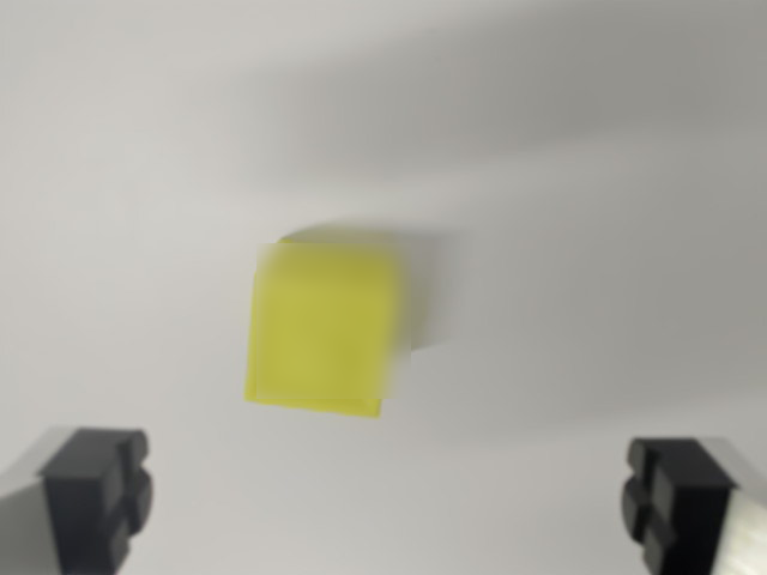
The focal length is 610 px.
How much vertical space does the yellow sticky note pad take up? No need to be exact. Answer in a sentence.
I'd say 6 cm.

